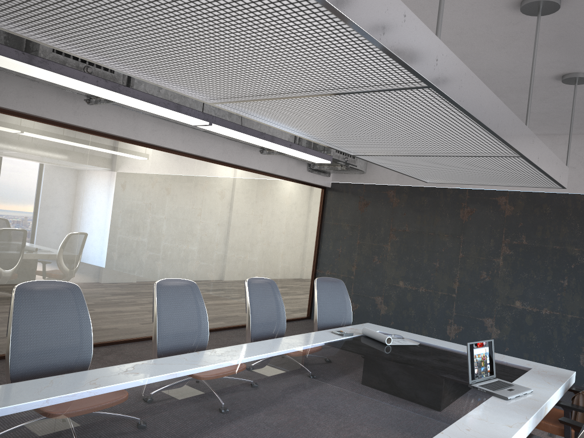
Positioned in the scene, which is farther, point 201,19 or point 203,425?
point 203,425

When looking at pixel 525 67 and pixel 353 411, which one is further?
pixel 525 67

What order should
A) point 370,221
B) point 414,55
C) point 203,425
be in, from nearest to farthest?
point 414,55
point 203,425
point 370,221

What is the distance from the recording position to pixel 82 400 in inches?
91.0

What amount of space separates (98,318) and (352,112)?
435 cm

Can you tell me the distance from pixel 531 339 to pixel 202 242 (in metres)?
4.78

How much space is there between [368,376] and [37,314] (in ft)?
6.61

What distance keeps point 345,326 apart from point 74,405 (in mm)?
3339

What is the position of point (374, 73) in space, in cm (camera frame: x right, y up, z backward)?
(34, 60, -210)

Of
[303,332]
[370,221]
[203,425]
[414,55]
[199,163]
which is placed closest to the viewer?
[414,55]

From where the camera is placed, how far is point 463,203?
778 centimetres

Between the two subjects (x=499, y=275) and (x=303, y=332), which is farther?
(x=303, y=332)

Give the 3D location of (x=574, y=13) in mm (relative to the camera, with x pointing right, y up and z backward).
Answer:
(1965, 1432, -3523)

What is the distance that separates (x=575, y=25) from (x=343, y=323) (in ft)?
10.8

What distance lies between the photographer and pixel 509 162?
379 cm

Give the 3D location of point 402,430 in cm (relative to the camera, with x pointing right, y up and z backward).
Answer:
(53, -100, -240)

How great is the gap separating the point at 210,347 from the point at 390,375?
11.7ft

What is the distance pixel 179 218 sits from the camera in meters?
6.67

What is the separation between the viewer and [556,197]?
701cm

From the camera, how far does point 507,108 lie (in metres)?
2.95

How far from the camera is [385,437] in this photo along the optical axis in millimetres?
2293

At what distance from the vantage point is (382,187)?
28.3 feet

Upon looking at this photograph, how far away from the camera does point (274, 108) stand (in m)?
2.92
